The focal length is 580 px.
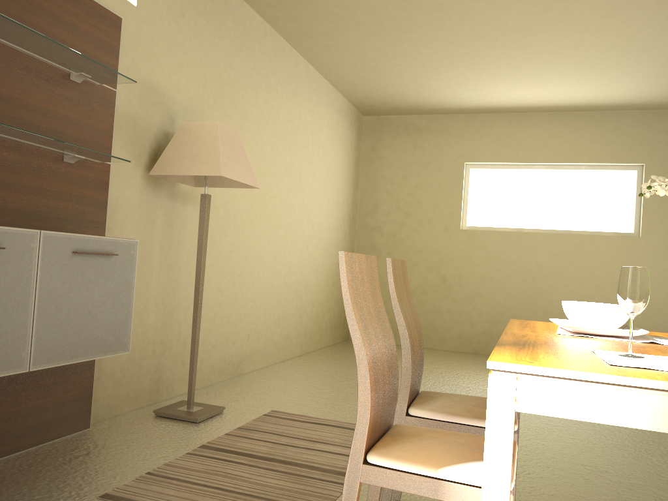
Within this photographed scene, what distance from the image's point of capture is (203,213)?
3574 millimetres

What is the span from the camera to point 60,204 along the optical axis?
9.36 feet

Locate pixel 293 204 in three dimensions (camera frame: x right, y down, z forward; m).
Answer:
(-0.39, -0.45, 5.69)

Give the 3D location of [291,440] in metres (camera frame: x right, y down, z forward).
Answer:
(-0.23, 1.04, 3.17)

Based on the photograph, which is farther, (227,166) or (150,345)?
(150,345)

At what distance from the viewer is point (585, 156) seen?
6827 mm

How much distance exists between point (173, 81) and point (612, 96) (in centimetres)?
480

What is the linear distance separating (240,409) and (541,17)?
12.0ft

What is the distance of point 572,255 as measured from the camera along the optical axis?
683 centimetres

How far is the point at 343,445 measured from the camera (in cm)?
315

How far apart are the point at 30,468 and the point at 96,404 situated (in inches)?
27.7

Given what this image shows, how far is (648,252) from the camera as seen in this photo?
21.5 feet

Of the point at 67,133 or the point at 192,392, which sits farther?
the point at 192,392

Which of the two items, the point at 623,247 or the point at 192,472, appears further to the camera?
the point at 623,247

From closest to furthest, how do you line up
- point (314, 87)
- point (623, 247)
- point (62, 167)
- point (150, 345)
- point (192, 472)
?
point (192, 472)
point (62, 167)
point (150, 345)
point (314, 87)
point (623, 247)

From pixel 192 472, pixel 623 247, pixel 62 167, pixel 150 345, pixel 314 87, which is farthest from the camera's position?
pixel 623 247

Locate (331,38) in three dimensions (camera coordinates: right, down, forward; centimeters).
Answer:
(-3, -190, 516)

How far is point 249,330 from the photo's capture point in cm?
494

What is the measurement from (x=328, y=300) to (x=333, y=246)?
0.63 meters

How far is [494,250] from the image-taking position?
7119mm

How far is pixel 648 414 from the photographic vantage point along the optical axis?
117 centimetres

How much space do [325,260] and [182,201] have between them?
9.63ft

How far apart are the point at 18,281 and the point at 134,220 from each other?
1248mm
